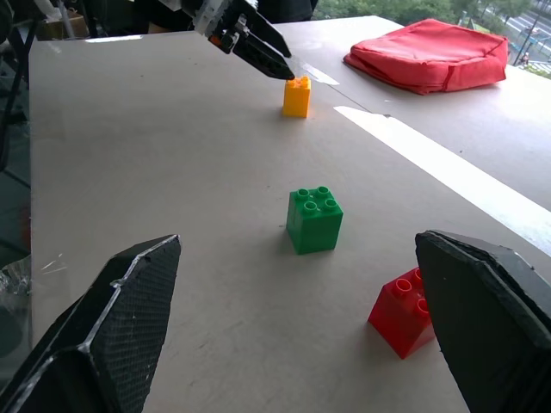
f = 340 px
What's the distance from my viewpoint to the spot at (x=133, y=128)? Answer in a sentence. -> The camera is separated from the spot at (x=133, y=128) by 15.1 inches.
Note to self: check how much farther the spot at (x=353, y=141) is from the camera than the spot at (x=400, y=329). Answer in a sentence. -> Measured from the camera, the spot at (x=353, y=141) sits behind the spot at (x=400, y=329) by 7.6 inches.
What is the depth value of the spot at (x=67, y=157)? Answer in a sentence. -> From the lens, the spot at (x=67, y=157) is about 13.2 inches away.
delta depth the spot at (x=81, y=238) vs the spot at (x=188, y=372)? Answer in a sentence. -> Seen from the camera, the spot at (x=81, y=238) lies further off than the spot at (x=188, y=372) by about 2.8 inches.
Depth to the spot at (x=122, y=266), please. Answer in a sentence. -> The spot at (x=122, y=266) appears at a camera distance of 3.0 inches.
